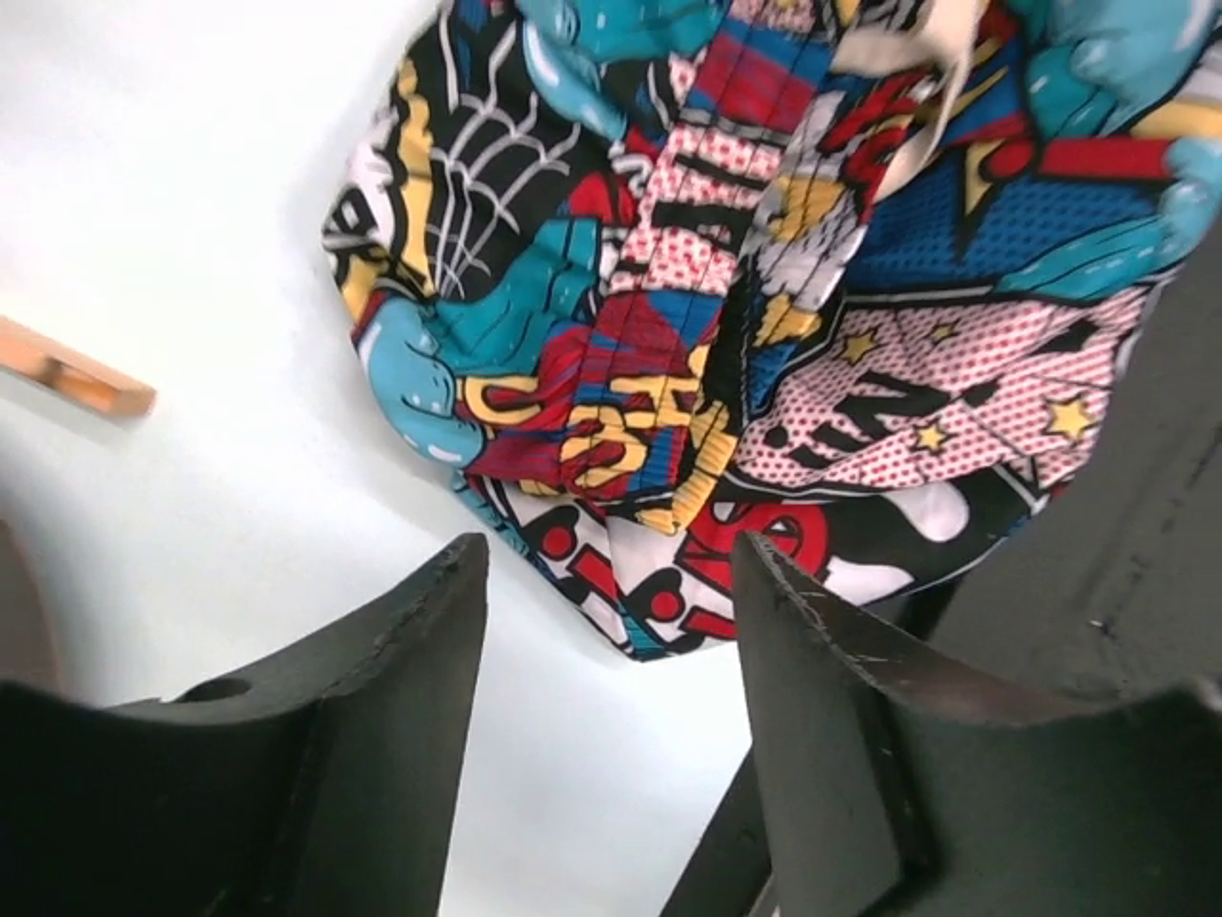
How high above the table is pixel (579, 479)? About 0.057 metres.
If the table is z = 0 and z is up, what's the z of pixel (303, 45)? About 0.000 metres.
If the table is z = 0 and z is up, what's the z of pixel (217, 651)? About 0.000 metres.
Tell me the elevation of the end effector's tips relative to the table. About 0.151 metres.
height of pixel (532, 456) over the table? About 0.049 metres.
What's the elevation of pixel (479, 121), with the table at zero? About 0.026 metres.
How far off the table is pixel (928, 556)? About 0.031 metres.
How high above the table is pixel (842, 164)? About 0.035 metres.
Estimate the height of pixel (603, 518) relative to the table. About 0.016 metres.
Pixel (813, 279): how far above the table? About 0.041 metres.
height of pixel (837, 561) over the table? About 0.028 metres.
